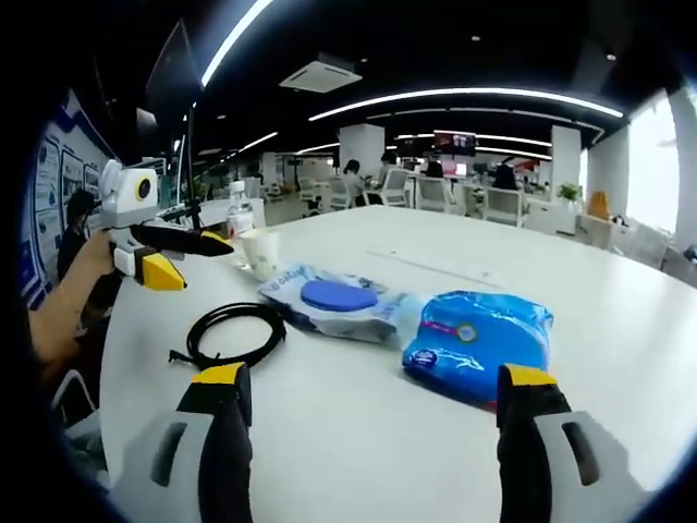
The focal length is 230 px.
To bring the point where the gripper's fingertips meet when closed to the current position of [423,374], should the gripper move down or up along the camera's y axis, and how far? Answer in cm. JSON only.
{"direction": "down", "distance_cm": 3.9}

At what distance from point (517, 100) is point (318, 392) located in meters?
4.922

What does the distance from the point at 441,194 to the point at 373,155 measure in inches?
112.46

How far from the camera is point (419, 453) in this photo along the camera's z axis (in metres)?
0.121

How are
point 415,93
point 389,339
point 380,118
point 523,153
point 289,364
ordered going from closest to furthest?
point 289,364
point 389,339
point 415,93
point 523,153
point 380,118

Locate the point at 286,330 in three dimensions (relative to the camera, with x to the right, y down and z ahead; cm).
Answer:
(-9.8, 7.8, 25.7)

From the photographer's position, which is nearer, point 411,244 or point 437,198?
point 411,244

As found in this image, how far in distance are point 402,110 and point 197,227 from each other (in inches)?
192.51

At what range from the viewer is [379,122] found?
4662 mm

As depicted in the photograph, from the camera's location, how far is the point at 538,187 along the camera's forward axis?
3527 millimetres

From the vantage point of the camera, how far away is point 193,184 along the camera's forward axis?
2.383ft

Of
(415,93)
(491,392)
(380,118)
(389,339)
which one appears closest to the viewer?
(491,392)

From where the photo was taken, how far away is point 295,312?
10.39 inches

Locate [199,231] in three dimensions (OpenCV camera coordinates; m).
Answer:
(-0.209, -0.042, 0.227)

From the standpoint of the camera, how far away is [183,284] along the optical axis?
0.142m

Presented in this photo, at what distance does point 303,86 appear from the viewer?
283.3 centimetres

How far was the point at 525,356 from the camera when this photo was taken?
14.0 cm

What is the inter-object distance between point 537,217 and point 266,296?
3.077 m

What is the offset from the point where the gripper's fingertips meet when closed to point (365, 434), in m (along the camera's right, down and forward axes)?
(-0.014, 0.071, 0.012)

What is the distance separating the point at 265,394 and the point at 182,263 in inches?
20.49

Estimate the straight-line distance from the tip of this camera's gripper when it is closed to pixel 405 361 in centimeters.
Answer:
7.1

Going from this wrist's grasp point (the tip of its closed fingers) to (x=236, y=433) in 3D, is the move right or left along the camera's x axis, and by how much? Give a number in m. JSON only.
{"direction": "left", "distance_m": 0.058}

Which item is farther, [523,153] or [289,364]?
[523,153]

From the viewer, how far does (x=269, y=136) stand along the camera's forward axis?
4496 mm

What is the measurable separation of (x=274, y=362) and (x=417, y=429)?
151 mm

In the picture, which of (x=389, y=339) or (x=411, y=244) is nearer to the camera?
(x=389, y=339)

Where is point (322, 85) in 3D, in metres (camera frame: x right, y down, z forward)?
(-0.757, -2.957, 2.883)
